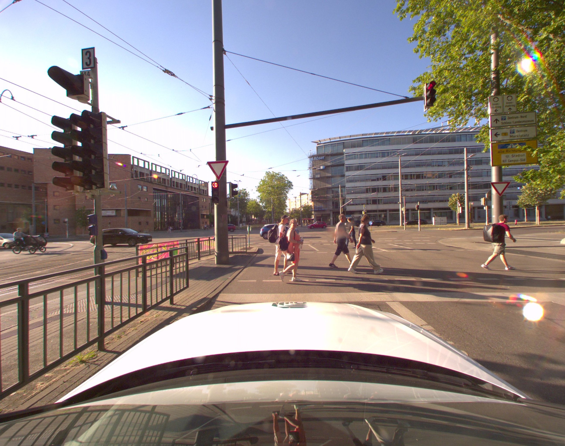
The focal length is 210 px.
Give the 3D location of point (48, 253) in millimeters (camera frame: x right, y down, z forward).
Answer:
(-16150, 2155, 14379)

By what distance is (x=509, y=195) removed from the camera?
5743 cm

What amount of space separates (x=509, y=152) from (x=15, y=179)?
286 feet

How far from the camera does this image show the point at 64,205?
52034 millimetres

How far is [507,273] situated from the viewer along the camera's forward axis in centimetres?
599

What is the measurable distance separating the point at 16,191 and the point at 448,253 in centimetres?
8452

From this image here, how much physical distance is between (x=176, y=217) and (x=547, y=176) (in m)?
68.5

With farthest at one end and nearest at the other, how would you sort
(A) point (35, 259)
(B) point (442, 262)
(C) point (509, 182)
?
(A) point (35, 259), (C) point (509, 182), (B) point (442, 262)

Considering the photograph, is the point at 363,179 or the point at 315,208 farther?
the point at 315,208

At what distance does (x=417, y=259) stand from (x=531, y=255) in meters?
4.76

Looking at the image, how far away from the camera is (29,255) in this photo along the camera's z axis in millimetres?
13406

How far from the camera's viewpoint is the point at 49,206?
5126cm

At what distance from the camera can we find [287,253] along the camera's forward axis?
5349 millimetres

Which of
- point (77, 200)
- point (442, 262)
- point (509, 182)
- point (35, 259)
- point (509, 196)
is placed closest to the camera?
point (442, 262)

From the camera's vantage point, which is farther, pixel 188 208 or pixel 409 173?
pixel 188 208

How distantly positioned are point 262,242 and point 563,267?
49.9 ft

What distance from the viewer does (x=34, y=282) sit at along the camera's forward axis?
182 cm

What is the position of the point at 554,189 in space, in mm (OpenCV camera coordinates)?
(13234, -1561, 10449)

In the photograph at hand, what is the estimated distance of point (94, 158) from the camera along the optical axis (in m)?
3.85

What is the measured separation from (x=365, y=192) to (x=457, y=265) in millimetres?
55906

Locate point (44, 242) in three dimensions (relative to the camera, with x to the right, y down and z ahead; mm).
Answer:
(-17556, 1469, 15346)

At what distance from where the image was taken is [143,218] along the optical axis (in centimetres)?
5789

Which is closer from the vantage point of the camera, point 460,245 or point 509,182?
point 509,182
